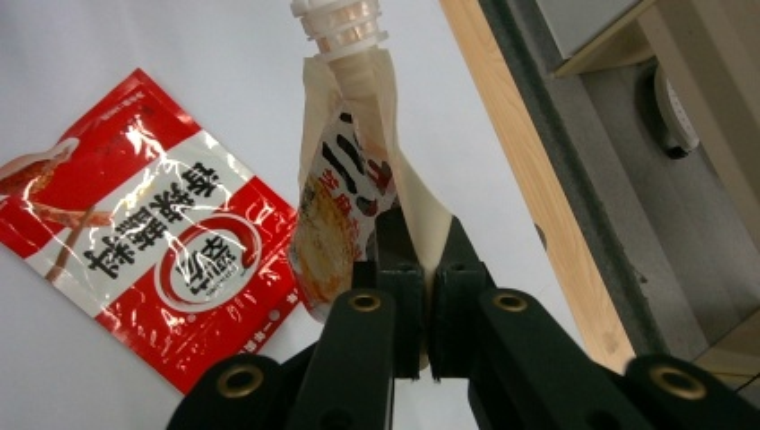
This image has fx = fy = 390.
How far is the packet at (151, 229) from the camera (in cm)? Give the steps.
Real size: about 19.5 cm
Opposite edges: (70, 155), (269, 336)
Size in pixels = sqrt((269 - 70)^2 + (336 - 155)^2) = 269 px
Distance from the camera = focal length * real size / size in pixels = 390 * 19.5 / 269 = 28.3 cm
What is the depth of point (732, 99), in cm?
106.1
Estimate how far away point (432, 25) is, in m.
0.468
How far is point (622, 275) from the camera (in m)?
1.322
